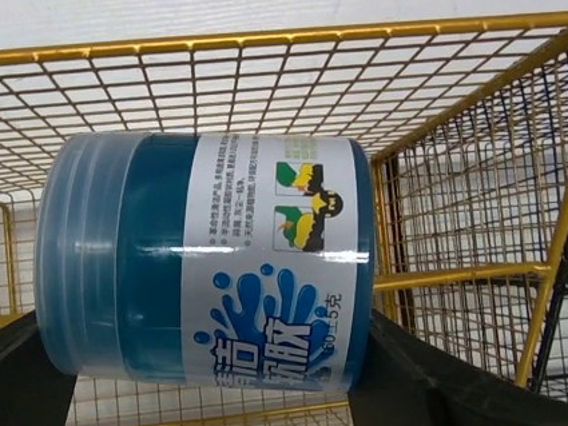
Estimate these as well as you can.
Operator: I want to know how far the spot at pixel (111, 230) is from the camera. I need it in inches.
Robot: 3.9 inches
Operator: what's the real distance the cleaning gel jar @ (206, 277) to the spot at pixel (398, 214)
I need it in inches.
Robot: 10.7 inches
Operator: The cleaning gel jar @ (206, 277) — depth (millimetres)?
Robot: 101 millimetres
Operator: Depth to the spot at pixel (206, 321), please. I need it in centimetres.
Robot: 10.2 centimetres
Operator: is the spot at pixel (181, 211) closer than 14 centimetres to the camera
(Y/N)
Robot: Y
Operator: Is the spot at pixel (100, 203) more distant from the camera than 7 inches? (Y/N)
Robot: N
